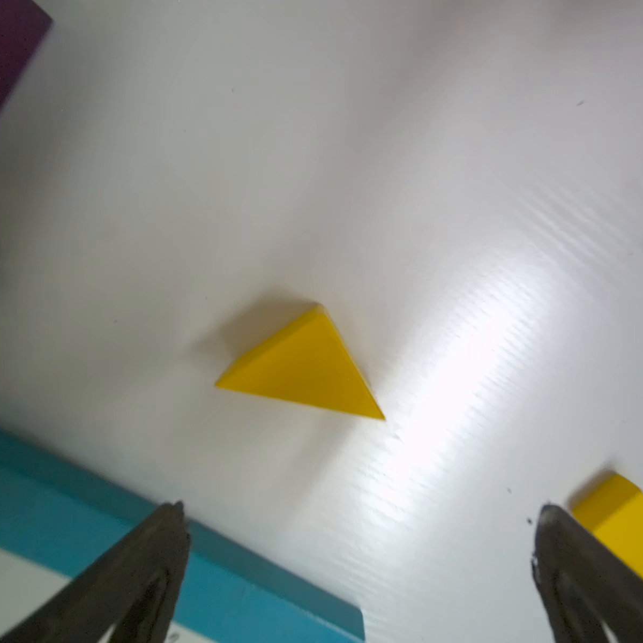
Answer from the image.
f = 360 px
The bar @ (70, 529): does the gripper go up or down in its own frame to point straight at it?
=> down
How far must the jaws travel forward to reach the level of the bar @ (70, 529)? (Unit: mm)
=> 23
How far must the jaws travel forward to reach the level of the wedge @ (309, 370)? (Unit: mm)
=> 49
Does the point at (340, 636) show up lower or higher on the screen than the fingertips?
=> lower
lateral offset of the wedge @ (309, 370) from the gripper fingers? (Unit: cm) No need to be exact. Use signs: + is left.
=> 2
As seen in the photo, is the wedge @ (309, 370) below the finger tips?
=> no
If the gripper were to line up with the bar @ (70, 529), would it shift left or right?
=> left
